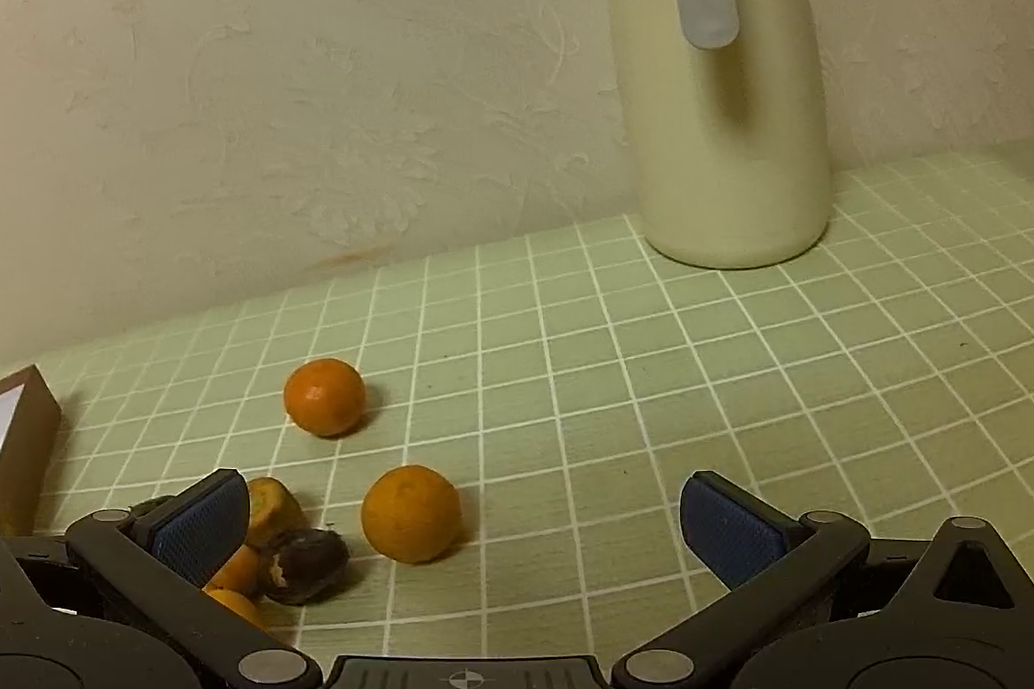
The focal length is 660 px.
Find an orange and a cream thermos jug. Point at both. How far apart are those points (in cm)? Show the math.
Orange: pixel (411, 514), depth ≈ 24.3 cm
Cream thermos jug: pixel (710, 11), depth ≈ 26.6 cm
Offset across the image ≈ 25.3 cm
Depth offset = 26.6 − 24.3 = 2.3 cm
Total distance = √(offset across the image² + depth offset²) = √(25.3² + 2.3²) = 25.4 cm
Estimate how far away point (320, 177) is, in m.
0.50
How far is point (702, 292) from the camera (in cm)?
37.2
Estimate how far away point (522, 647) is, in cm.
21.2
